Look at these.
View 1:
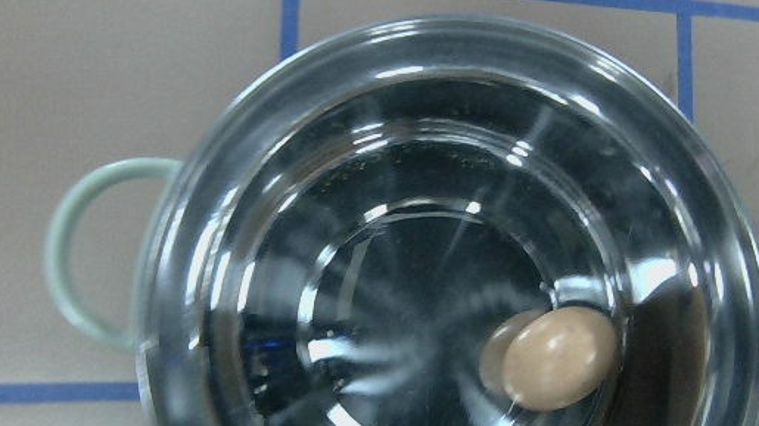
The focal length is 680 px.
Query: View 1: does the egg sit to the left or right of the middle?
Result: right
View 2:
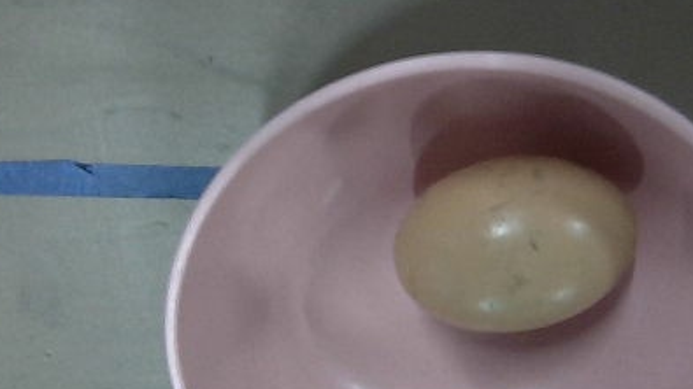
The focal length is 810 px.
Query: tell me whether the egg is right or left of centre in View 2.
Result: right
